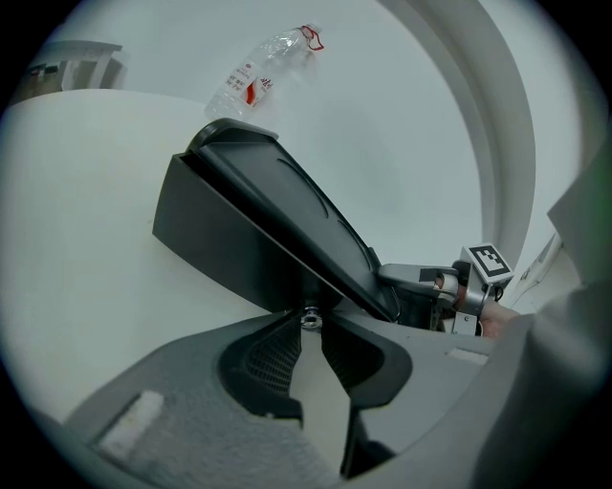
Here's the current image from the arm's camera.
(1) Work out how far point 371,163 is from the drawer knob at pixel 310,316.
a: 62.8 centimetres
b: 39.3 centimetres
Solution: b: 39.3 centimetres
(2) Point 255,224 vs point 320,171: is the first one farther from the camera?
a: Yes
b: No
Solution: b: No
(3) Which is the more faraway one, point 278,244 or point 427,166?
a: point 427,166
b: point 278,244
Solution: a: point 427,166
(4) Need to know the nearer one: the drawer knob at pixel 310,316 or point 371,163.
a: the drawer knob at pixel 310,316
b: point 371,163
Solution: a: the drawer knob at pixel 310,316
(5) Could you estimate how far point 180,297 is from the camera?
a: 11.1 centimetres
b: 17.1 centimetres
c: 26.2 centimetres
d: 7.3 centimetres
Solution: d: 7.3 centimetres
(6) What is the distance between the camera and point 201,233?
a: 15.4 centimetres
b: 8.4 centimetres
Solution: b: 8.4 centimetres
